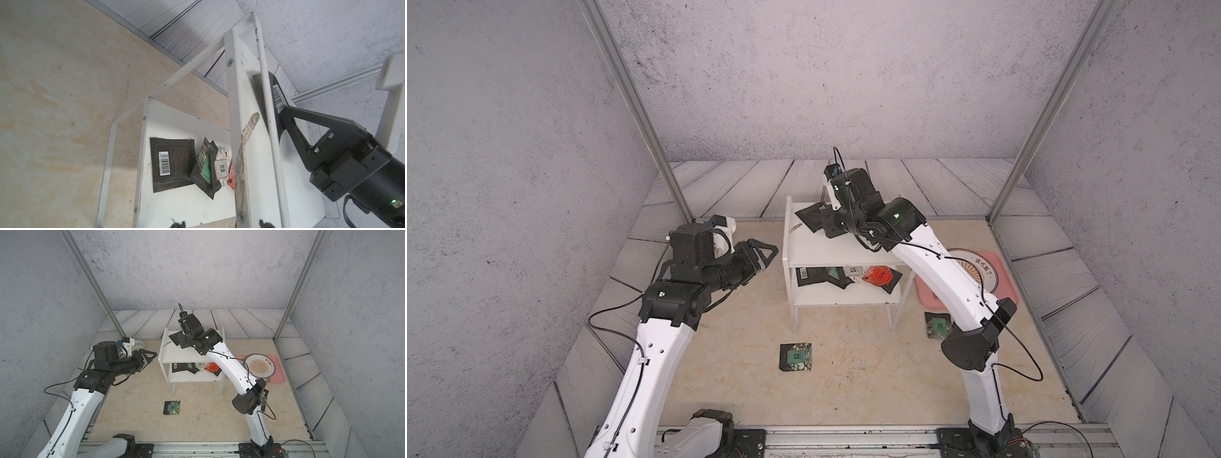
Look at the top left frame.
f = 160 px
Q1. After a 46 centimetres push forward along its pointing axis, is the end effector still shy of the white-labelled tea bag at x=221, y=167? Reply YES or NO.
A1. NO

